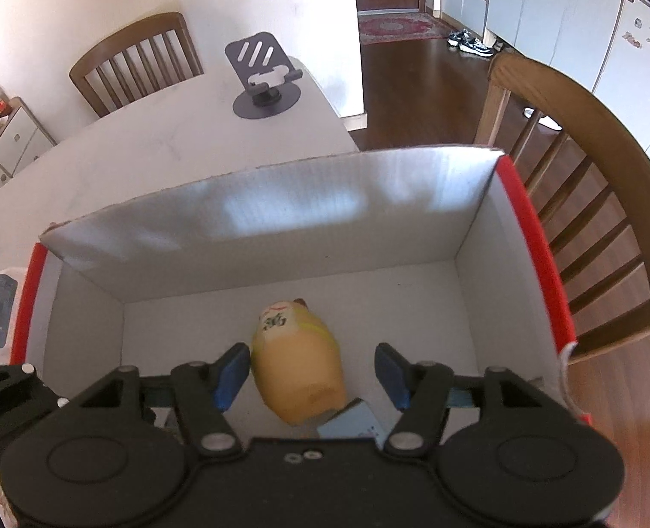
In this image, the depth of the surface at (54, 235) is roughly 5.7 inches.
Measured from the camera, the surface at (498, 416) is 2.3 inches away.
The Euclidean distance from the surface at (54, 235) to the surface at (118, 55) measures 42.0 inches.
In the real scene, the surface at (509, 175) and the surface at (424, 421) are separated by 4.7 inches, point to point.
The surface at (424, 421) sits 2.4 inches from the camera.
The camera sees the surface at (118, 55) at a depth of 29.5 inches.
The distance from the camera to the surface at (410, 350) is 7.8 inches.
